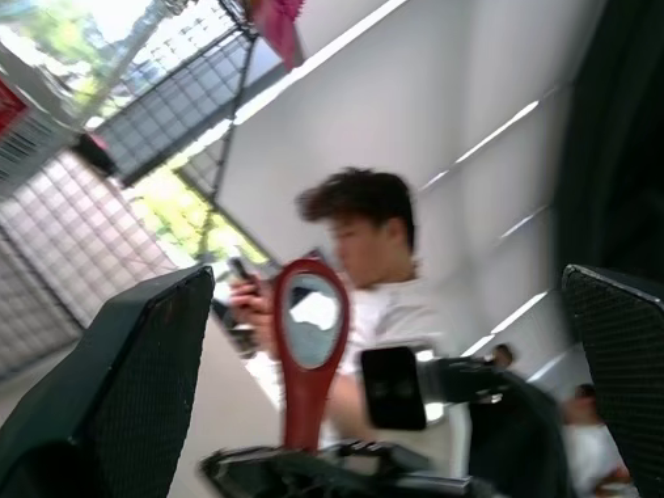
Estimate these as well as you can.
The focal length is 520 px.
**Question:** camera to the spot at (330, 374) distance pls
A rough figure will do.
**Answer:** 208 mm

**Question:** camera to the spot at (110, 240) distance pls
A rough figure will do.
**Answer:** 503 mm

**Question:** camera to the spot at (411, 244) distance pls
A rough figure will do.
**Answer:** 968 mm

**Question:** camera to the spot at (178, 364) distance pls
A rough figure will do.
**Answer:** 85 mm

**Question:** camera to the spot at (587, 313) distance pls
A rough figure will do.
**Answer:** 94 mm

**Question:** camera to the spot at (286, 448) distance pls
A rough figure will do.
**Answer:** 189 mm

